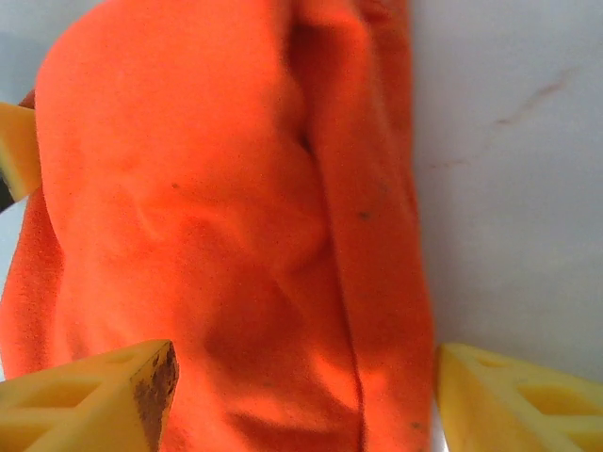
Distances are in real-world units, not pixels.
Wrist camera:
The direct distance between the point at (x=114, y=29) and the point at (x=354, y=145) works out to 0.088 metres.
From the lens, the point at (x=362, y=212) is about 0.093 metres away.
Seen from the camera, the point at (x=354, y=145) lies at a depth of 0.092 metres.
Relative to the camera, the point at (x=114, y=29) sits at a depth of 0.117 metres.
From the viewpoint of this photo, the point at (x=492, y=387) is 0.068 metres away.
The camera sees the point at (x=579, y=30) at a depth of 0.080 metres.
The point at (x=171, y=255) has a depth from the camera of 0.112 metres.
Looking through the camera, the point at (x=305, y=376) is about 0.100 metres away.
